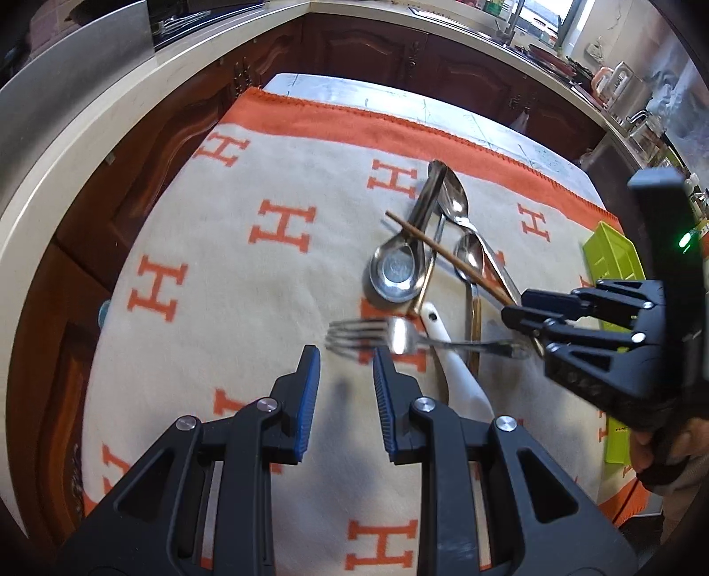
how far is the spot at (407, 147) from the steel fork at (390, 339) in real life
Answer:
Approximately 209 mm.
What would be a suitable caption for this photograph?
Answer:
Grippers above cutlery on a patterned cloth
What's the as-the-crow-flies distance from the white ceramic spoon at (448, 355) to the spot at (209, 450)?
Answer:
Approximately 145 mm.
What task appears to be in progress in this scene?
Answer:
Sorting or picking up utensils
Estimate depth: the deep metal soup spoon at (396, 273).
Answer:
Approximately 185 mm.
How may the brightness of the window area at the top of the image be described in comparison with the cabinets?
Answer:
The window area is considerably brighter than the dark cabinets.
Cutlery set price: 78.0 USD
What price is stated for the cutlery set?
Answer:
78.0 USD
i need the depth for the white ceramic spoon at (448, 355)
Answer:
Approximately 161 mm.
